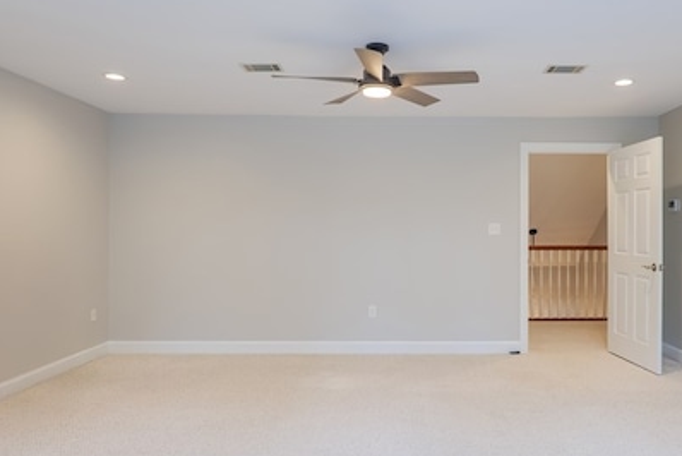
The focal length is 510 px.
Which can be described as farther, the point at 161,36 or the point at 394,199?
the point at 394,199

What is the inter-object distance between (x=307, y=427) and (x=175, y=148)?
132 inches

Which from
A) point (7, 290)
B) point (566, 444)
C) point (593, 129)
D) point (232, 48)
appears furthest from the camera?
point (593, 129)

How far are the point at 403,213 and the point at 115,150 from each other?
301 centimetres

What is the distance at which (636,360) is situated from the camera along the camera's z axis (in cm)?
442

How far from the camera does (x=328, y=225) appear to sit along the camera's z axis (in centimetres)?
534

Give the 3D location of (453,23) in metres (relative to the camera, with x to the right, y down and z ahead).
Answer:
(0.66, -1.19, 2.88)

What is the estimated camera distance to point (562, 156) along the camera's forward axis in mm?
7053

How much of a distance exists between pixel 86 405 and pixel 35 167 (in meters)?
1.98

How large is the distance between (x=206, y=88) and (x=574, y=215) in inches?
240

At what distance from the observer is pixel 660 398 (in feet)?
11.6

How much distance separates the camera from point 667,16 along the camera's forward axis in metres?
2.63

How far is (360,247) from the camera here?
530 cm

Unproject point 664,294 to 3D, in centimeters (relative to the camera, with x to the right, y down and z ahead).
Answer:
(327, 67, 472)

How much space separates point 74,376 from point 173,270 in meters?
1.27

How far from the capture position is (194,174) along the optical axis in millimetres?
5468

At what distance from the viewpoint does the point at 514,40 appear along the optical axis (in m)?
3.08

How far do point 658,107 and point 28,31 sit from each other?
507 cm

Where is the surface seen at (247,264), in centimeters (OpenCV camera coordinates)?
(-93, 38, 540)

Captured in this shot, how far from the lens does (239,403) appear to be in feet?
12.6

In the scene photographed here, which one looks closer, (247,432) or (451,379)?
(247,432)

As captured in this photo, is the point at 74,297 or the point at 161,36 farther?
the point at 74,297

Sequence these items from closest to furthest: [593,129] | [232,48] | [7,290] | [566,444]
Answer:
[566,444] → [232,48] → [7,290] → [593,129]
